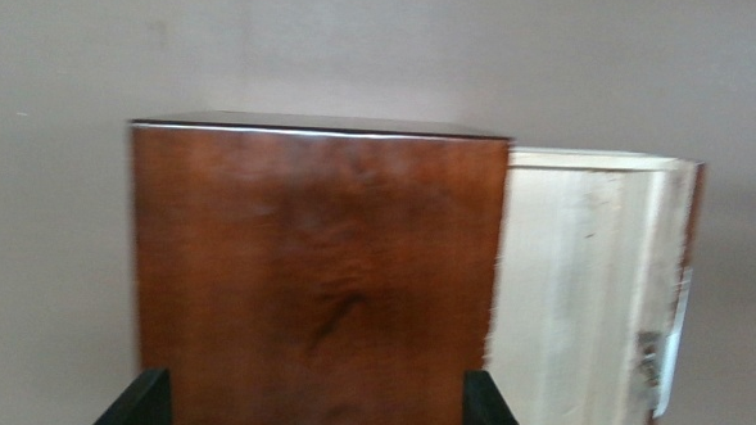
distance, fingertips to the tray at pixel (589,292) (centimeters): 37
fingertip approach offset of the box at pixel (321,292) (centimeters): 19
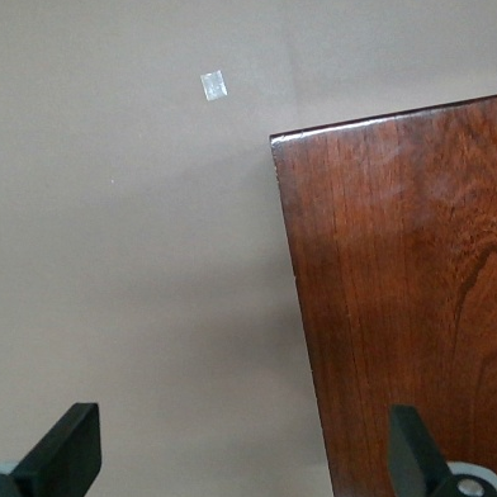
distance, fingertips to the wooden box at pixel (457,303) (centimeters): 28
